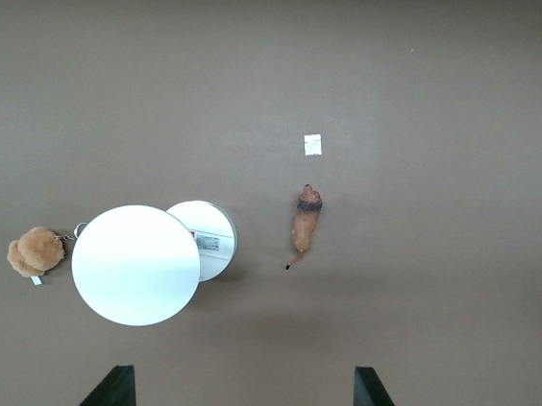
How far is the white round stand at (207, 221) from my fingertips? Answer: Around 15.1 inches.
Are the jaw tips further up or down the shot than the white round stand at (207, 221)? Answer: Down.
